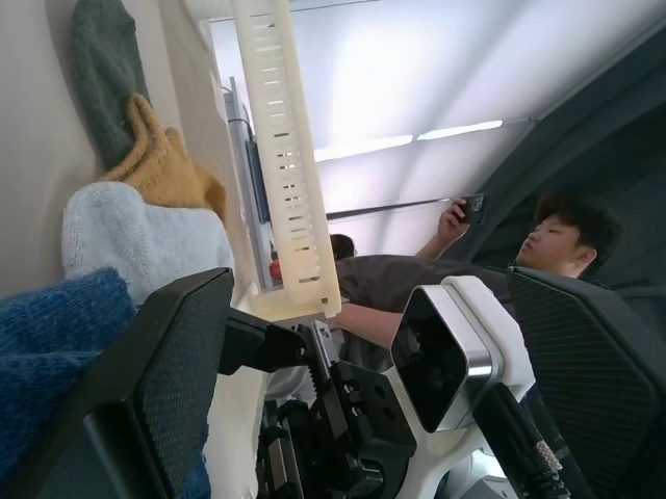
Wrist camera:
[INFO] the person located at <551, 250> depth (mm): 1016
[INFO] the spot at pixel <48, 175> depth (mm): 127
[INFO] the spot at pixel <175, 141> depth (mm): 258
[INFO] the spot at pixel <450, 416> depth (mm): 135
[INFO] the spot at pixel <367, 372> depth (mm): 172
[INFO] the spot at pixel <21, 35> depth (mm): 130
